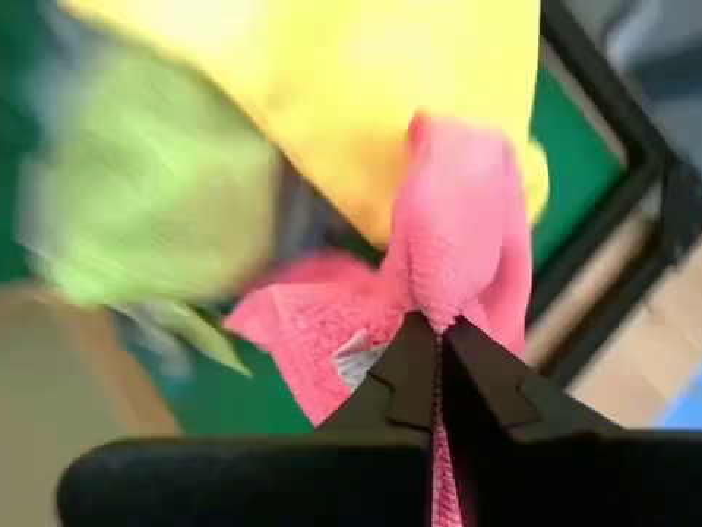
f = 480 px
whether the yellow towel at 354,88 is farther from the viewer than the pale green towel at 151,191 -> yes
How much distance separates the camera from the surface at 648,261? Reply in plain English. -> The surface at 648,261 sits about 32.9 cm away.
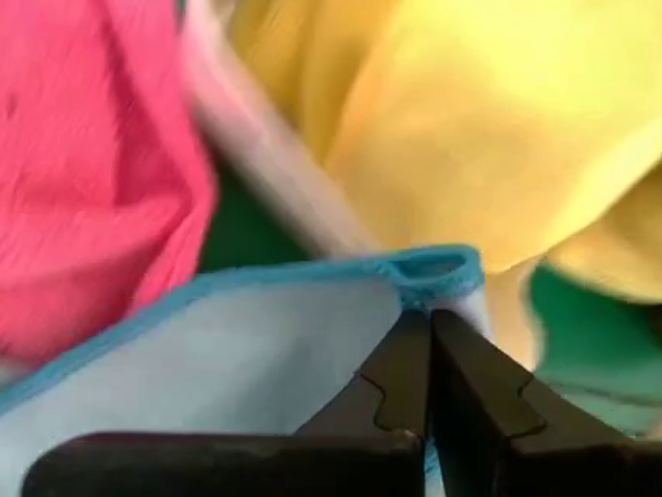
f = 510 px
whether the surface at 536,297 is farther from the viewer than the pink towel at 10,133 -> yes
How much distance separates the camera from the surface at 22,258? Reply in plain English. -> The surface at 22,258 sits about 13.1 cm away.
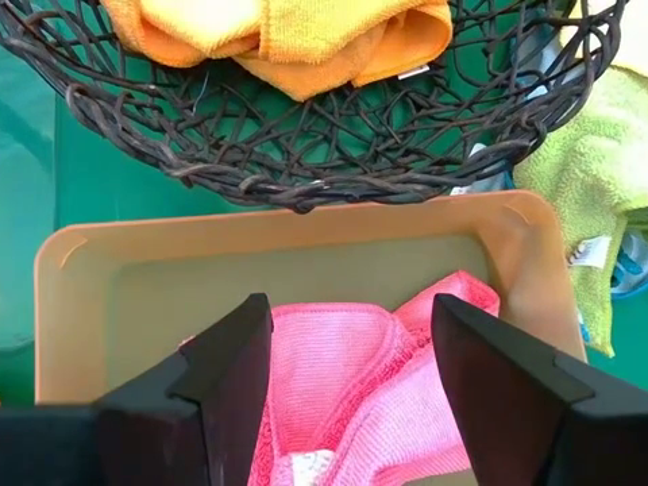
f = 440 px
whether the surface at 600,69 is farther from the viewer than the surface at 434,85 -> no
How much distance separates the camera from the tan tray at 289,250? Reply in plain English. -> The tan tray at 289,250 sits about 27.6 cm away.
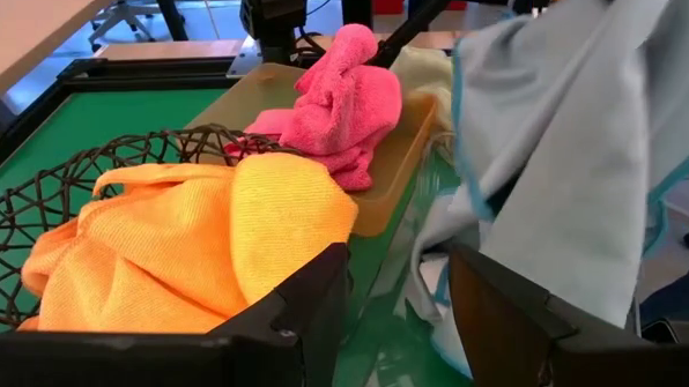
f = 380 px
whether the surface at 86,295 is farther from the viewer than the surface at 35,263 -> no
How much distance separates the camera from the surface at 283,260? Reply in plain English. -> The surface at 283,260 sits about 25.5 cm away.
